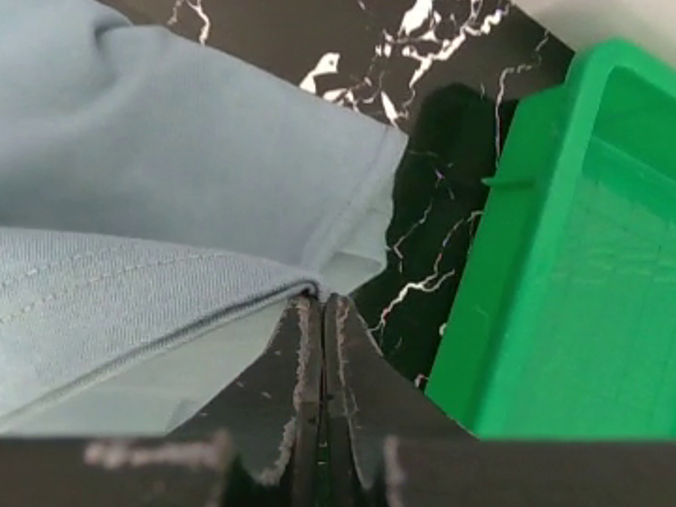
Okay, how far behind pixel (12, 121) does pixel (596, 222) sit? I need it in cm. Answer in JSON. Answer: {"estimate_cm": 11.6}
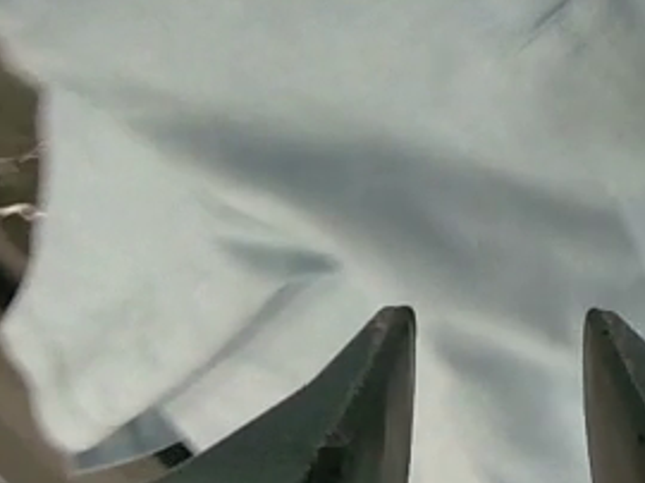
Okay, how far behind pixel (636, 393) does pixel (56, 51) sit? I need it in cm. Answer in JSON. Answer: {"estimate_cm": 13.1}
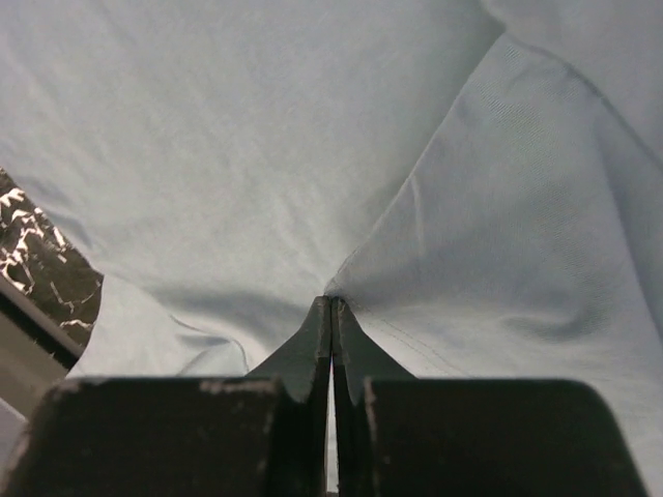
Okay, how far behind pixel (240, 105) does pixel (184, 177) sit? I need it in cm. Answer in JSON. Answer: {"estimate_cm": 2.6}
